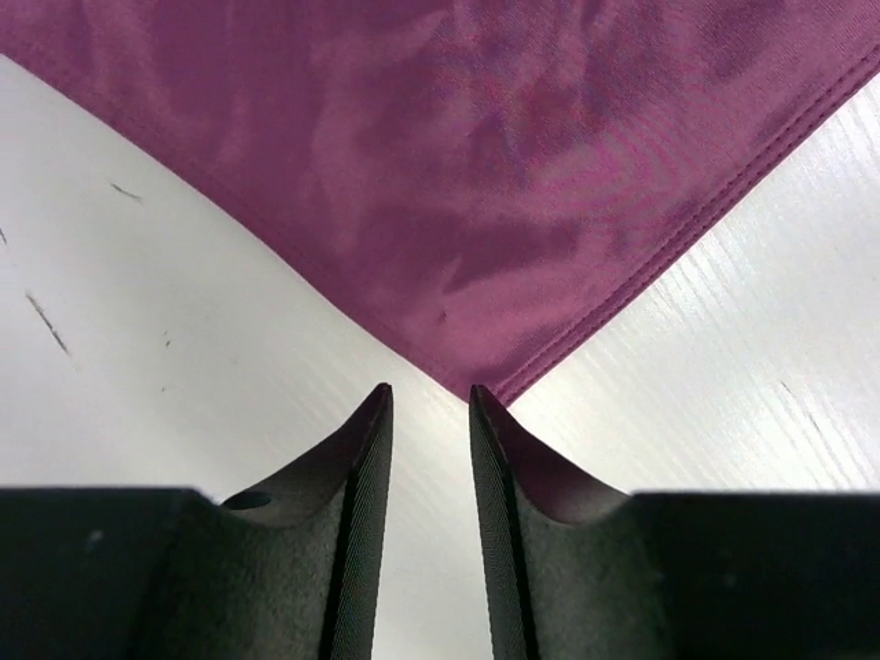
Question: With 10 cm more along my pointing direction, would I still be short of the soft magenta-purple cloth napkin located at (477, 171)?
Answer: no

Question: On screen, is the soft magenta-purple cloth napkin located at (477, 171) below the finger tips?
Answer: no

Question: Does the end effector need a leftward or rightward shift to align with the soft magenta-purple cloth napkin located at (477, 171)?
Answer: right

